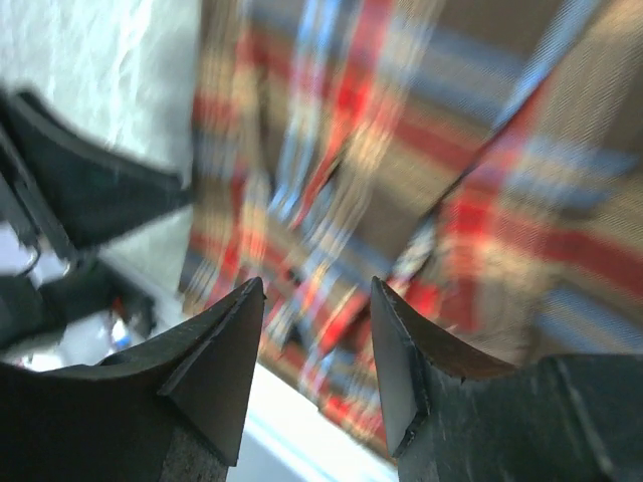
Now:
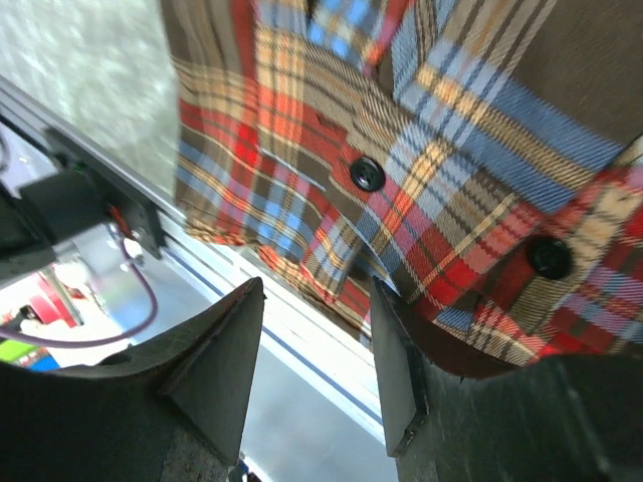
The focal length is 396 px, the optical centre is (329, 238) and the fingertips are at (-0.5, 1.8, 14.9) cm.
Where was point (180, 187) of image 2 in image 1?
[184, 282]
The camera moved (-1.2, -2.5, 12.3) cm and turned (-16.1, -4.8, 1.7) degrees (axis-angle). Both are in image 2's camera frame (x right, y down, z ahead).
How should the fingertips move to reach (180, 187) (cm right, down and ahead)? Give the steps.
Match in image 1: (184, 282)
Lens distortion: small
With the camera's turn undone = (184, 282) rotated by (16.1, 4.8, -1.7) degrees = (220, 174)
Parallax in x = 220 - 180 = 40 px
Pixels from centre = 220 - 329 = -109 px
Depth = (focal length · move right - pixels from centre · move ahead) / parallax = (396 · (-1.2) - (-109) · 12.3) / 40 = (-475.2 - (-1340.7)) / 40 = 865.5 / 40 = 21.6 cm
Right of the camera = (x - centre x) · depth / focal length = (180 - 329) · 21.6 / 396 = -8.1 cm
Down from the camera = (y - centre y) · depth / focal length = (187 - 238) · 21.6 / 396 = -2.8 cm
Offset = (right, down, depth) - fingertips = (-8.1, -2.8, 21.6) - (-0.5, 1.8, 14.9) = (-7.6, -4.6, 6.7) cm
Between the fingers? no
